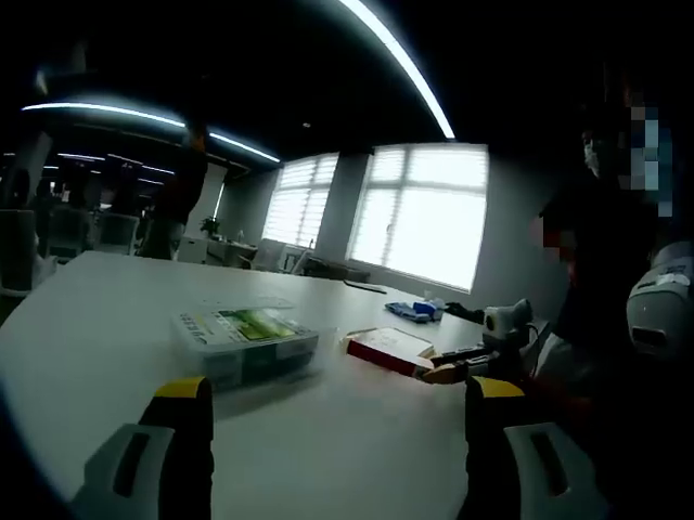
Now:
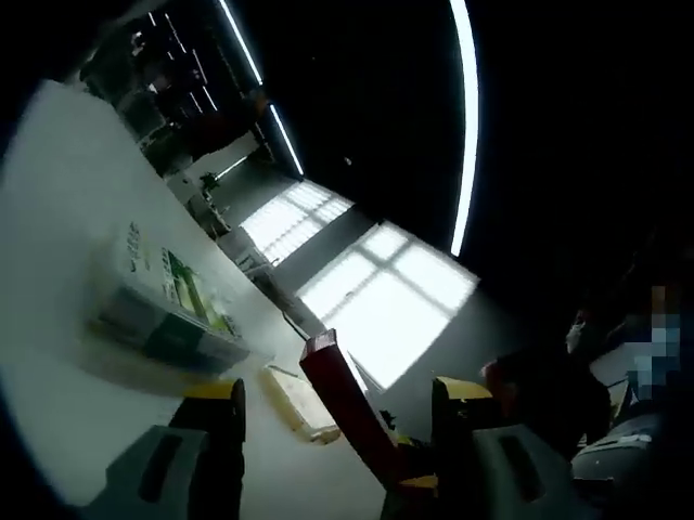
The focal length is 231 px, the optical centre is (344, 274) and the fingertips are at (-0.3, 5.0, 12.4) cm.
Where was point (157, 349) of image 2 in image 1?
[251, 377]
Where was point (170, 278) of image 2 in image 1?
[232, 327]
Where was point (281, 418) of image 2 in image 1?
[375, 368]
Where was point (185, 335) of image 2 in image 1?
[264, 355]
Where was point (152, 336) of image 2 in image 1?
[243, 371]
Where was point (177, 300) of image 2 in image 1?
[244, 338]
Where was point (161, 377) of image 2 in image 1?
[266, 392]
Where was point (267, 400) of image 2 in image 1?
[356, 361]
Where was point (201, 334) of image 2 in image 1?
[274, 347]
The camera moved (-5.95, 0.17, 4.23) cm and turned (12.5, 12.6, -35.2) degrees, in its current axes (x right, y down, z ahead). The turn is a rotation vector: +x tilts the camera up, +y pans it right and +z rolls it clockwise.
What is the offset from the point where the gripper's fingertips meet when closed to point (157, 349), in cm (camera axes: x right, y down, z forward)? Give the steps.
In image 1: (251, 377)
Lens distortion: too large to triangulate
Estimated depth ≈ 15.0 cm
Right of the camera ≈ -17.0 cm
Down from the camera ≈ 6.8 cm
From the fingertips = (right, down, depth) − fingertips = (-17.0, 6.8, 15.0) − (-0.3, 5.0, 12.4) = (-16.7, 1.8, 2.6) cm
Between the fingers? no
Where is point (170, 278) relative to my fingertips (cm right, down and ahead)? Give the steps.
In image 1: (232, 327)
Lens distortion: too large to triangulate
Estimated depth ≈ 18.1 cm
Right of the camera ≈ -17.2 cm
Down from the camera ≈ 0.4 cm
From the fingertips = (right, down, depth) − fingertips = (-17.2, 0.4, 18.1) − (-0.3, 5.0, 12.4) = (-16.9, -4.6, 5.7) cm
Between the fingers? no
